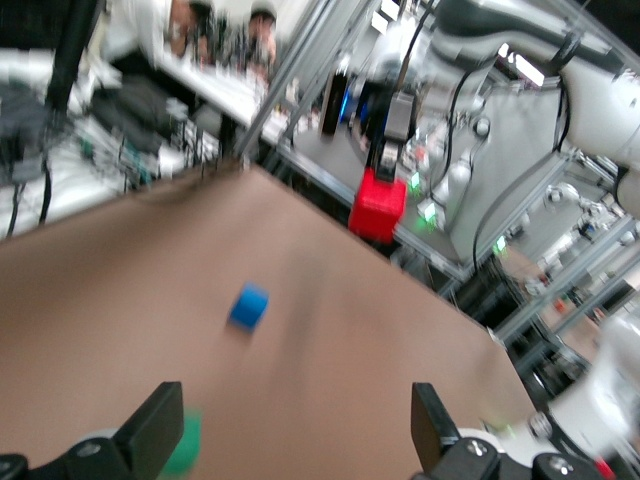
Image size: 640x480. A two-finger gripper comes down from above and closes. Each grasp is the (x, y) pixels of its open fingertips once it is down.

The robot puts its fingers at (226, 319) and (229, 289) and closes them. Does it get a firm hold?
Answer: No

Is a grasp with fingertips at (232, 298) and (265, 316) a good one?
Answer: Yes

